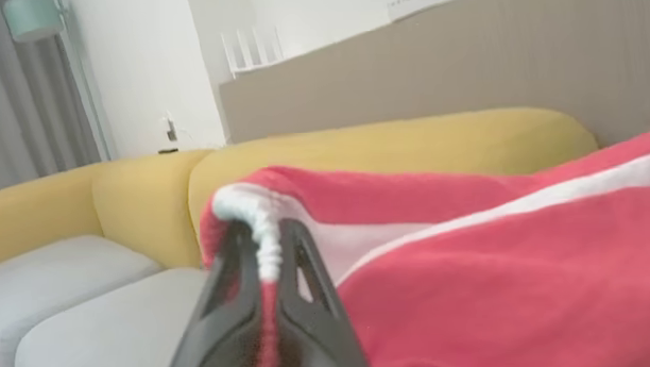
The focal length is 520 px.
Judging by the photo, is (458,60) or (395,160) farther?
(458,60)

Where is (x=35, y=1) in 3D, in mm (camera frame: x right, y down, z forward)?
(-1603, -1014, 2722)

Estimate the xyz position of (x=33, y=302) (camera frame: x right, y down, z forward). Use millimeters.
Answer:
(-939, 384, 1561)

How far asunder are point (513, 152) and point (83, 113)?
10.859ft

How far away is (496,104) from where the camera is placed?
1.060 m

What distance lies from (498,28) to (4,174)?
319.0 centimetres

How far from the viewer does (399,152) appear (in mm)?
916

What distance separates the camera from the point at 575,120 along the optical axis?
914 millimetres

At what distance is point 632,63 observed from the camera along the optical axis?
86.3cm

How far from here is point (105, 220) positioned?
244.0 cm

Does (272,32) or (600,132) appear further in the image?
(272,32)

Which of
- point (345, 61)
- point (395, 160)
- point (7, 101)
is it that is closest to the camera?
point (395, 160)

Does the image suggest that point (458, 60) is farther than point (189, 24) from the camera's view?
No

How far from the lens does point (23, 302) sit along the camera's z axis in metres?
1.595

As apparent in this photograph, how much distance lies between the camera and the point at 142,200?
1896 millimetres

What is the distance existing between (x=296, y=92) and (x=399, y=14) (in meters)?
0.452

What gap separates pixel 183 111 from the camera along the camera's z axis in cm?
217.2

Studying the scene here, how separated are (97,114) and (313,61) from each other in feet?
7.375

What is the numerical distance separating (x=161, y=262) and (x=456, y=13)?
1.339 m

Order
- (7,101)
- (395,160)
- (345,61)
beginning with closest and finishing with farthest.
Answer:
(395,160), (345,61), (7,101)

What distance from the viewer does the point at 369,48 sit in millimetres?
1281

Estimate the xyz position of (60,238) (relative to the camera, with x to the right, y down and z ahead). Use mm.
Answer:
(-1392, 290, 2577)

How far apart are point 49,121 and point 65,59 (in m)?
0.445
